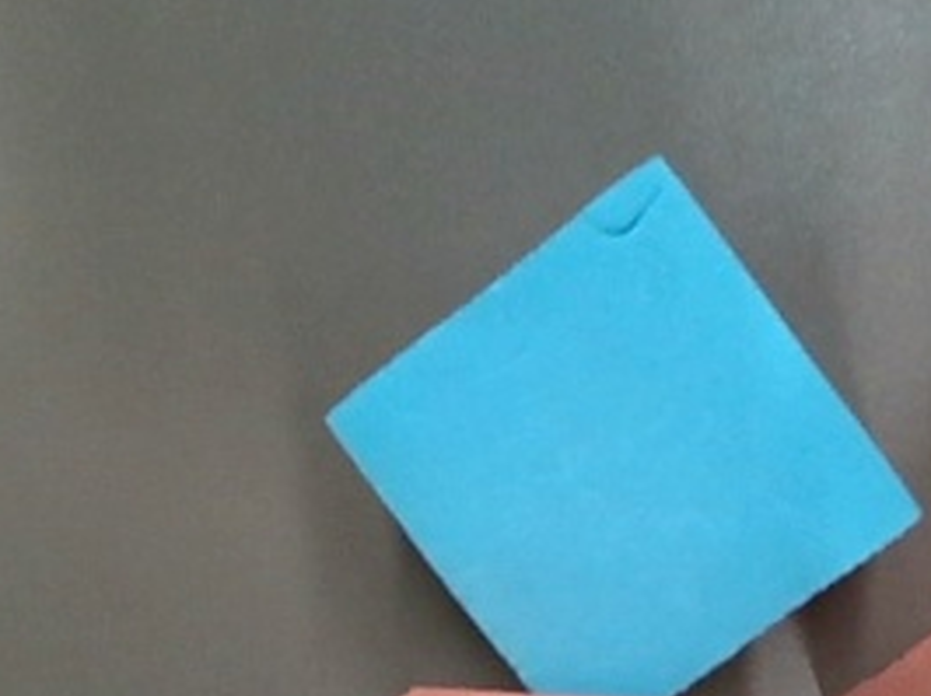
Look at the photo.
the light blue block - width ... 2.3 in.
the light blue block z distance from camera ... 7.3 in.
